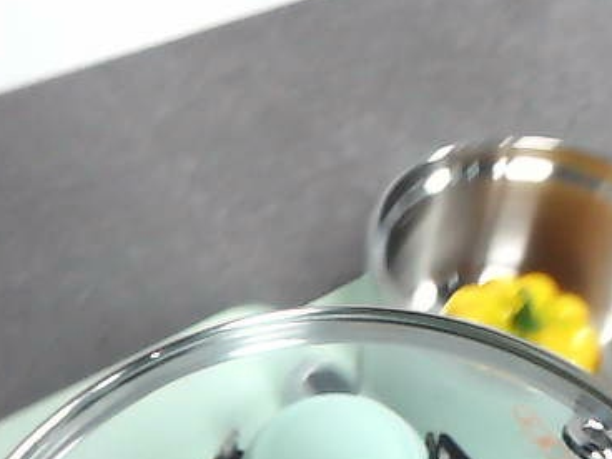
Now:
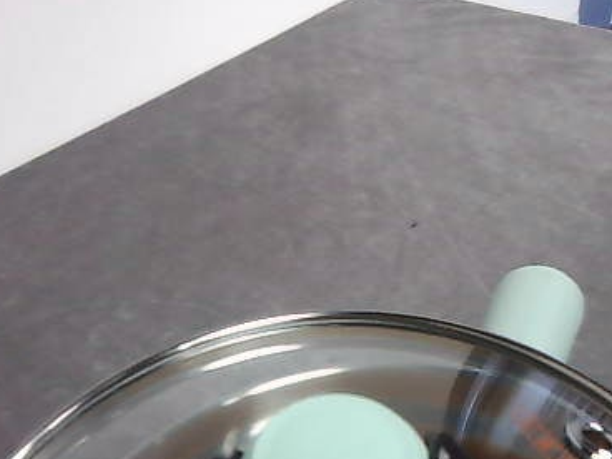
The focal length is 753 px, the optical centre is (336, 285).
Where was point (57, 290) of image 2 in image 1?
[325, 91]
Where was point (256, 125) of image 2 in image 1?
[480, 5]
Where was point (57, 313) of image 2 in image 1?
[324, 106]
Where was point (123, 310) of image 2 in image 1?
[369, 115]
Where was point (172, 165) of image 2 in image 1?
[412, 22]
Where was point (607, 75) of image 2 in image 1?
out of view
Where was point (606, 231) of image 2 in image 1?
out of view
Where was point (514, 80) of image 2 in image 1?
out of view
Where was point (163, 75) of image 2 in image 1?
out of view
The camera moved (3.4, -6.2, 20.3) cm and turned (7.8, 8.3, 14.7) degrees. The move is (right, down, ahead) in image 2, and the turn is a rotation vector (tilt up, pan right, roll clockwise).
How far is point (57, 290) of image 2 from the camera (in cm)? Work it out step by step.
Same point in image 1: (325, 91)
Lens distortion: small
Corrected for the turn = (325, 91) rotated by (-7.8, -8.3, -14.7) degrees = (182, 217)
Parallax in x = 182 - 57 = 125 px
Pixels from centre = 182 - 336 = -154 px
Depth = (focal length × move right - pixels from centre × move ahead) / parallax = (753 × 3.4 - (-154) × 20.3) / 125 = (2560.2 - (-3126.2)) / 125 = 5686.4 / 125 = 45.5 cm
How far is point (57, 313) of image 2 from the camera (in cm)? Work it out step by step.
Same point in image 1: (324, 106)
Lens distortion: small
Corrected for the turn = (324, 106) rotated by (-7.8, -8.3, -14.7) degrees = (184, 231)
Parallax in x = 184 - 57 = 127 px
Pixels from centre = 184 - 336 = -152 px
Depth = (focal length × move right - pixels from centre × move ahead) / parallax = (753 × 3.4 - (-152) × 20.3) / 127 = (2560.2 - (-3085.6)) / 127 = 5645.8 / 127 = 44.5 cm
